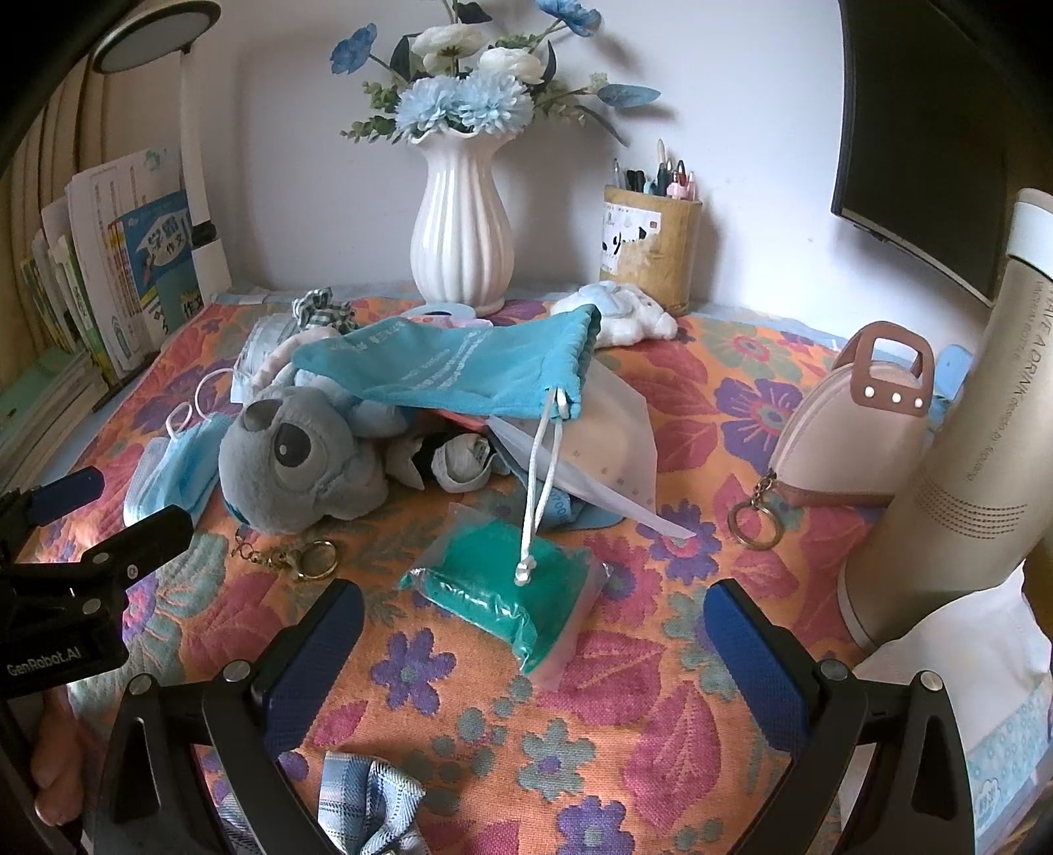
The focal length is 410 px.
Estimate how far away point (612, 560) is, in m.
0.167
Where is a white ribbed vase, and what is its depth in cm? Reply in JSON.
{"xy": [462, 250], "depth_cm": 29.0}
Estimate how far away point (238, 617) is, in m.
0.134
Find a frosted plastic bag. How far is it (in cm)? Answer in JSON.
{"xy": [466, 571], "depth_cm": 13.0}
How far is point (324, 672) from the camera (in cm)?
7.6
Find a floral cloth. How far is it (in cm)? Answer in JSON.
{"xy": [645, 755], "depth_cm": 10.7}
